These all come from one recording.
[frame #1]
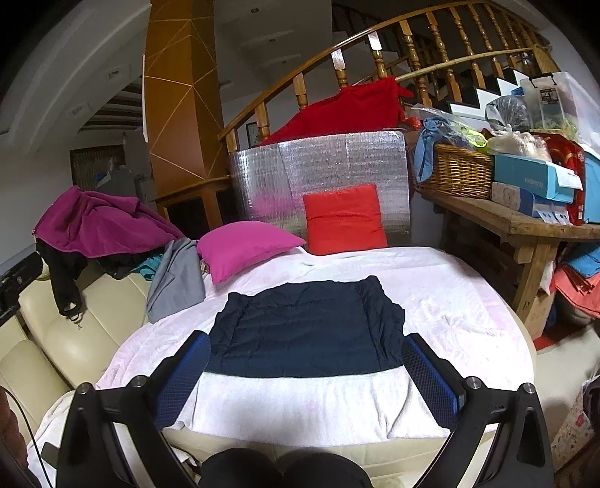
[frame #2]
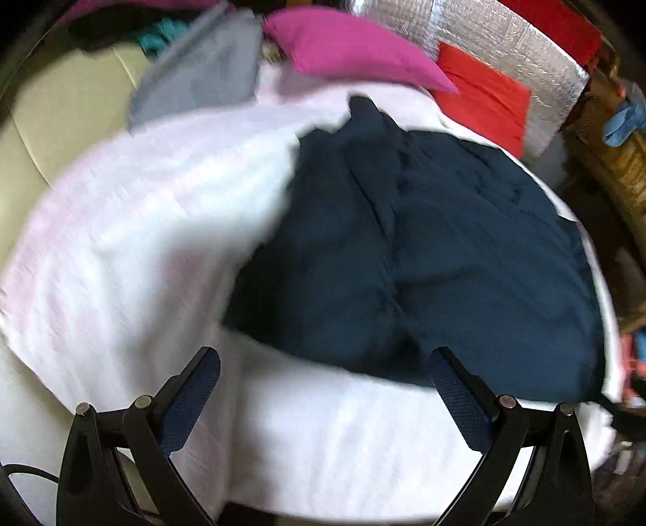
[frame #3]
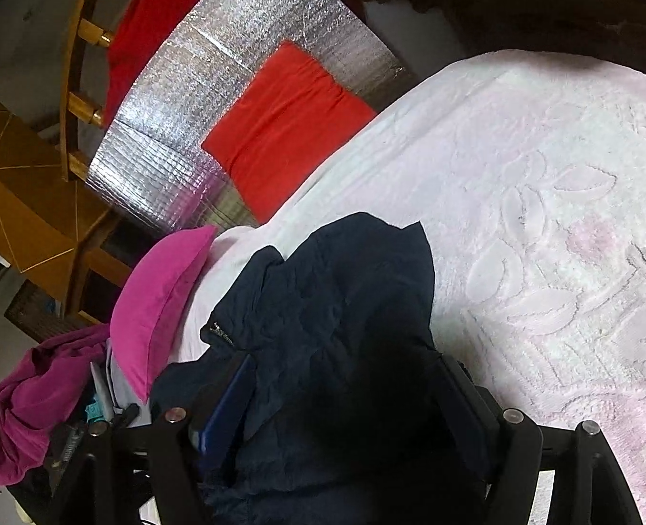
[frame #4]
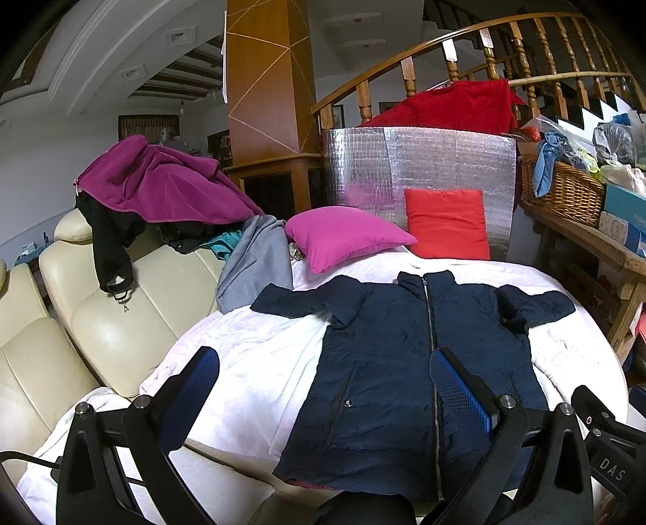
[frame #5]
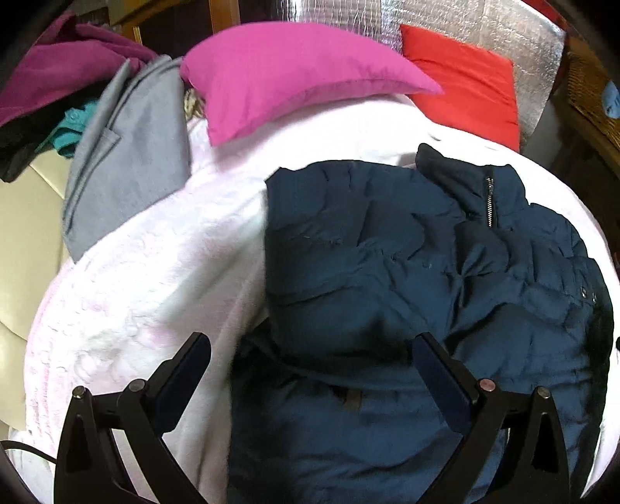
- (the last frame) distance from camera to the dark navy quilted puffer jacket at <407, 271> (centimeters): 15.6
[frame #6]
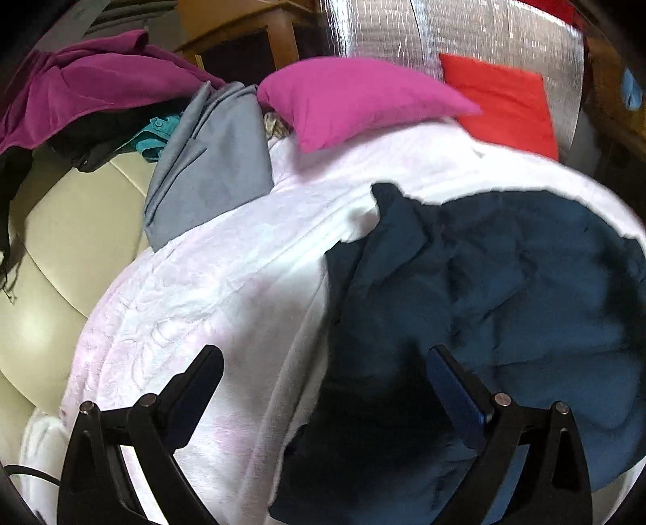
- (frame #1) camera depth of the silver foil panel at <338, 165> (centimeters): 116.6
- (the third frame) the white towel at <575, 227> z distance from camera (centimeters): 14.7
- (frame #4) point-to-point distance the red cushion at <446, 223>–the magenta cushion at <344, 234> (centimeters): 55.5
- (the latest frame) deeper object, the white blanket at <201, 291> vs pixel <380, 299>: white blanket at <201, 291>
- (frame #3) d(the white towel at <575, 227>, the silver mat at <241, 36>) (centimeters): 86.2
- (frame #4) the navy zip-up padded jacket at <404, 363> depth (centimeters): 43.5
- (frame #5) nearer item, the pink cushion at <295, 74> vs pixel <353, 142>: pink cushion at <295, 74>
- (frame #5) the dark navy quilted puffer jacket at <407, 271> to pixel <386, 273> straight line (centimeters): 1.7
